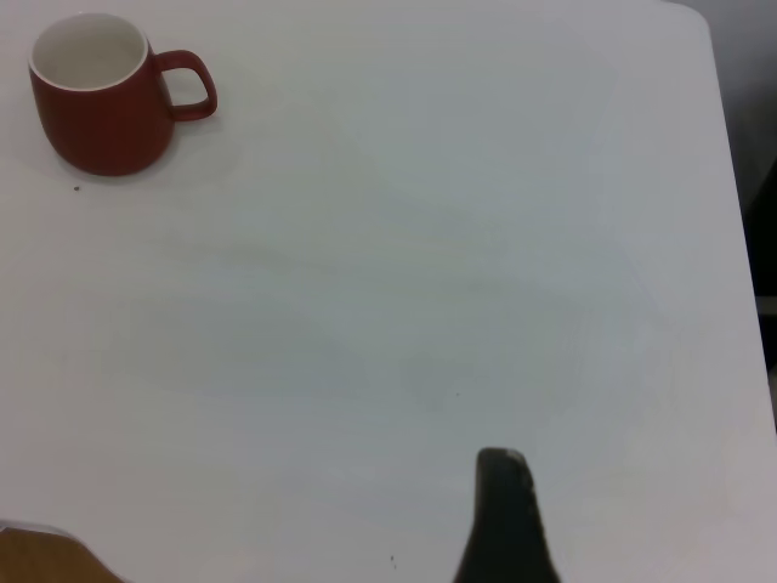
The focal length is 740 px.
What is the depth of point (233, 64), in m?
0.638
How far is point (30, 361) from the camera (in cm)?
49.0
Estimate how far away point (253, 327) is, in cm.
51.3
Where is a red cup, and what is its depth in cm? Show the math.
Pixel: (103, 115)
Endpoints: (48, 139), (153, 51)
Size in pixels = sqrt((153 - 48)**2 + (139 - 51)**2) = 137 px
True size ~ 10.1 cm
Distance from the camera = focal length * true size / size in pixels = 740 * 10.1 / 137 = 54.6 cm
